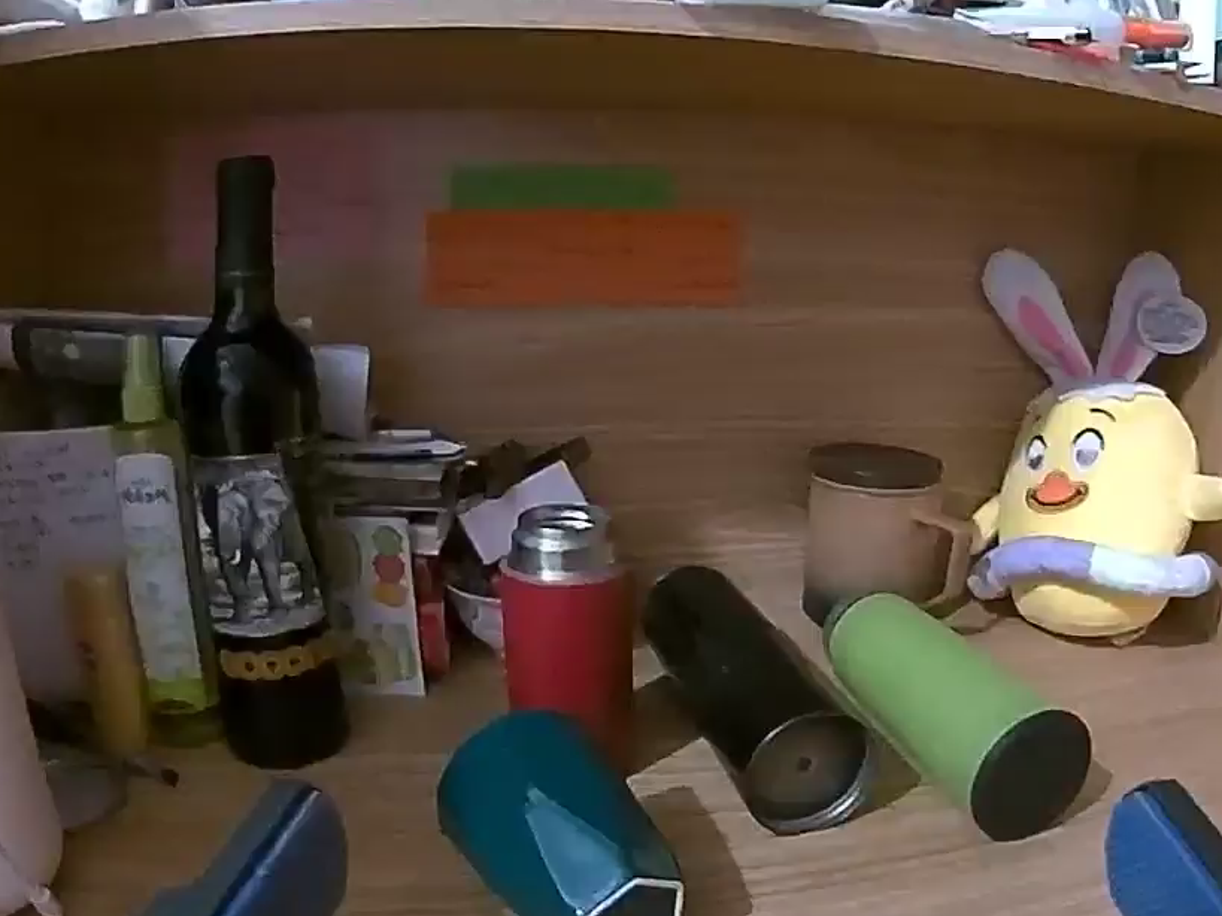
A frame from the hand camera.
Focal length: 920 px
Suppose the image is rotated so its left edge becomes the top edge. Would the black tumbler seen at (799, 760) be above or below the teal cup? Format: JSON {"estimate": "below"}
If the photo were read like a map with north at the top, which of the green tumbler seen at (1013, 760) or the mug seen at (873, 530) would be further north? Format: JSON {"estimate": "the mug"}
If a flashlight at the teal cup were aimed straight at the mug, which way across the photo would its beam point, left or right? Format: JSON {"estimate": "right"}
Would the green tumbler seen at (1013, 760) take up more of the picture if it were relocated to the mug's position? Format: JSON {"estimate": "no"}
Would an on-camera flash light the mug more strongly than the green tumbler seen at (1013, 760)? Format: JSON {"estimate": "no"}
If a curtain were drawn across the photo starting from the left edge, would the mug be hidden before the centre is? Format: JSON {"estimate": "no"}
